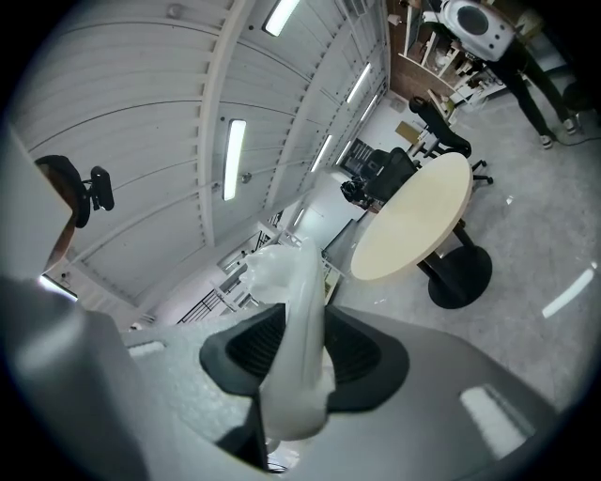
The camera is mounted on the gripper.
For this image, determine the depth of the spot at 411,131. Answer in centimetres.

425.3 centimetres.

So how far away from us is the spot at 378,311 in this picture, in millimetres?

1256 millimetres.

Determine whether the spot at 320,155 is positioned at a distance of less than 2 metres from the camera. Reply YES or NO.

NO.

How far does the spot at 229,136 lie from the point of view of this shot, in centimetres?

114.4 centimetres.

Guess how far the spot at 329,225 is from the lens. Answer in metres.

5.014 metres.

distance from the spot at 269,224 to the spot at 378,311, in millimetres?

2904 millimetres.

